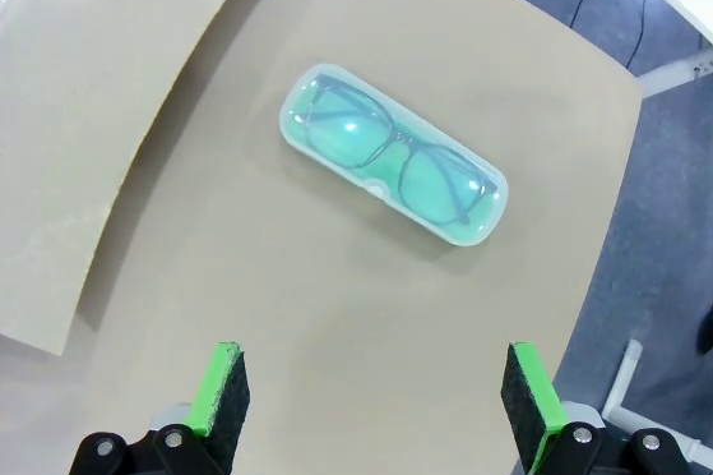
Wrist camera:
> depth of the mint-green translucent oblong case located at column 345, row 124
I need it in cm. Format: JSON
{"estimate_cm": 28.9}
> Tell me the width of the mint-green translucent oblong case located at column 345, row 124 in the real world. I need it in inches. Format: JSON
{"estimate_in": 2.3}
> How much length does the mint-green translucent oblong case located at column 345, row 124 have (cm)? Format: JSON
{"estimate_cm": 16.1}
